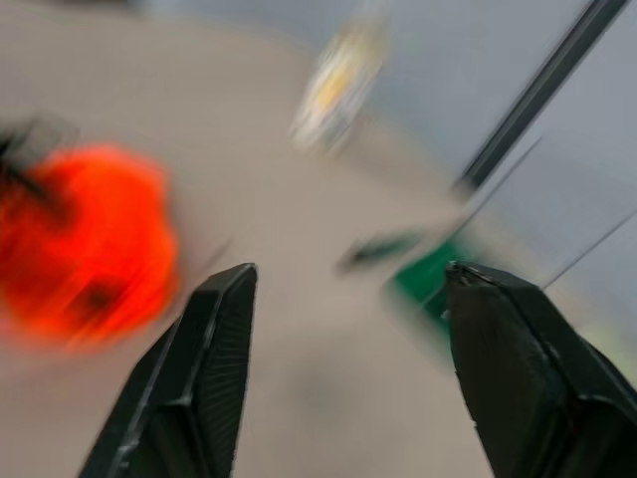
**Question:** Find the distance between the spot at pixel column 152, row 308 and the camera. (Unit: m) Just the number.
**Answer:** 0.237

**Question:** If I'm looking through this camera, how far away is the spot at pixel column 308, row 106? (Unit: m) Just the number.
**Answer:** 0.485

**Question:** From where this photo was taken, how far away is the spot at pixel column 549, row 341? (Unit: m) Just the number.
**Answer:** 0.062

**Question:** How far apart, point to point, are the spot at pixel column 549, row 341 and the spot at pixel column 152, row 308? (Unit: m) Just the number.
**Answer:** 0.223

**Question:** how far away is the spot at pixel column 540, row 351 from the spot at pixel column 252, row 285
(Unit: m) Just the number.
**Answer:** 0.060

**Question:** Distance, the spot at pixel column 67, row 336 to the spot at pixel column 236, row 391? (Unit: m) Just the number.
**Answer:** 0.197

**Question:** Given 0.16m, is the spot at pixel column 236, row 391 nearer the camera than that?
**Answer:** yes

